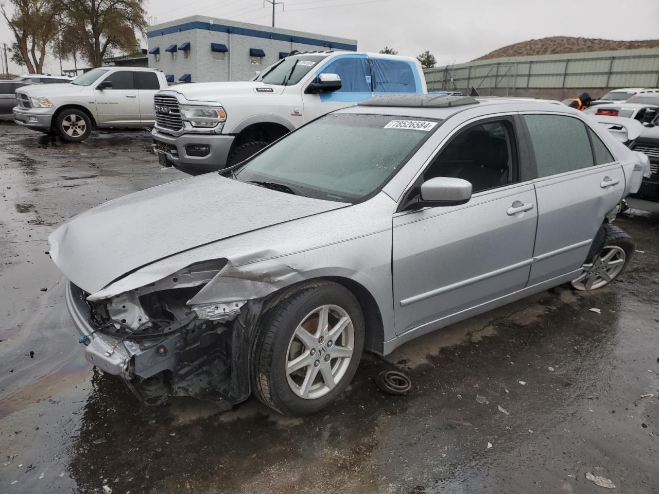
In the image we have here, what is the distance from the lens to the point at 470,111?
134 inches

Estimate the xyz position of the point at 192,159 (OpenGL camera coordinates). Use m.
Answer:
(-1.89, 1.20, -6.92)

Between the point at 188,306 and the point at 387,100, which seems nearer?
the point at 188,306

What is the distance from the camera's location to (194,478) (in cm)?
233

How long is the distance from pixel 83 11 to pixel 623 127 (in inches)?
1637

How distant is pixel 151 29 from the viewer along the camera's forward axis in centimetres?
3481

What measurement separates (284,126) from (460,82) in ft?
123

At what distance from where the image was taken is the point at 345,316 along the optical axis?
9.05ft

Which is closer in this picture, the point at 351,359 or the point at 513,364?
the point at 351,359

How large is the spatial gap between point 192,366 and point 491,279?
6.68ft

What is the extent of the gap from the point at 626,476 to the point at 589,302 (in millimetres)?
2293

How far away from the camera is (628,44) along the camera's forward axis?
237 ft

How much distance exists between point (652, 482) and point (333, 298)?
5.83 ft

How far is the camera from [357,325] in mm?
2820

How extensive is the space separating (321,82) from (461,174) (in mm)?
4721

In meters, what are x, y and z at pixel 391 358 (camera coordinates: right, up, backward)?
(0.42, -0.77, -3.44)

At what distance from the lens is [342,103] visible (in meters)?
8.22

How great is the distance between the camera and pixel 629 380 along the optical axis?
330 cm

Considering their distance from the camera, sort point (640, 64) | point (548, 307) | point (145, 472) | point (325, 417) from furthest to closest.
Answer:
1. point (640, 64)
2. point (548, 307)
3. point (325, 417)
4. point (145, 472)

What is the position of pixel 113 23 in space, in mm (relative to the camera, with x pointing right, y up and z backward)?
(-16166, 16666, -37531)

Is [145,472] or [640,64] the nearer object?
[145,472]

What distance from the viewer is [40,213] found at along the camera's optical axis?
670cm

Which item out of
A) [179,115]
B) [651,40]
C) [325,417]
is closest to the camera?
[325,417]
